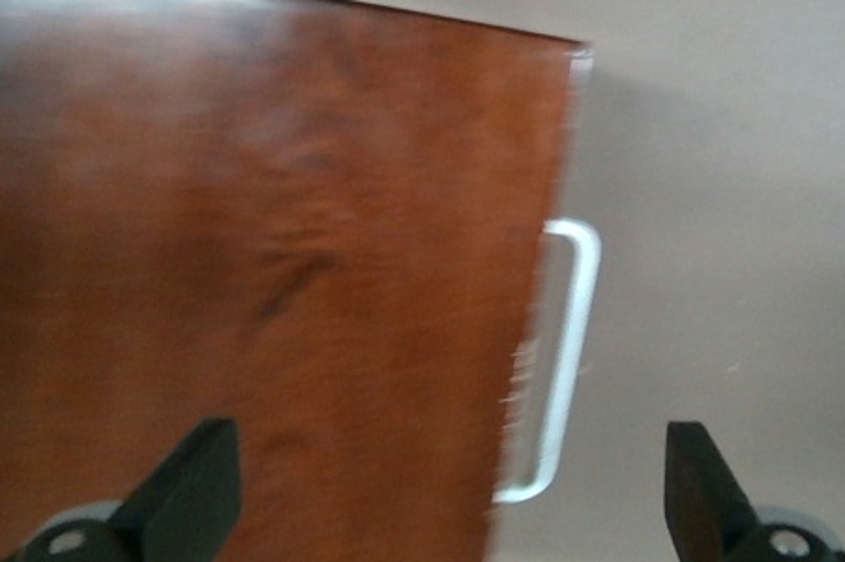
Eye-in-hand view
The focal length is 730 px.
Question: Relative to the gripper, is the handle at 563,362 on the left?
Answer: No.

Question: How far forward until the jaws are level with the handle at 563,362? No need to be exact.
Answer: 398 millimetres.

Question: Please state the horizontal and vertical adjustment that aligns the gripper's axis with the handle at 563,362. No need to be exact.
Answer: 62 millimetres right, then 113 millimetres down.

